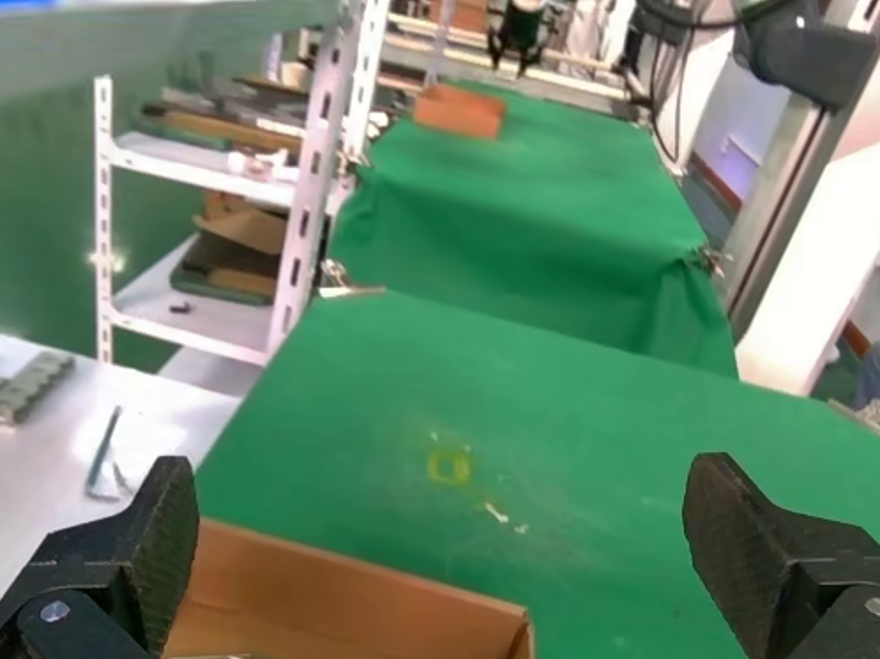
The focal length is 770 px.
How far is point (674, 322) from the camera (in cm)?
124.7
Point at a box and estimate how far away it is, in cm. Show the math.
Position in the image: (458, 110)
Edge pixels: (415, 100), (501, 122)
Span in the image = sqrt((501 - 415)^2 + (122 - 100)^2) = 89 px
True span: about 18.1 cm
Depth = focal length * true span / span in the image = 770 * 18.1 / 89 = 156.6 cm
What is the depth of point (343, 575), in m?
0.389
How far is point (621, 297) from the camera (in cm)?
126.6
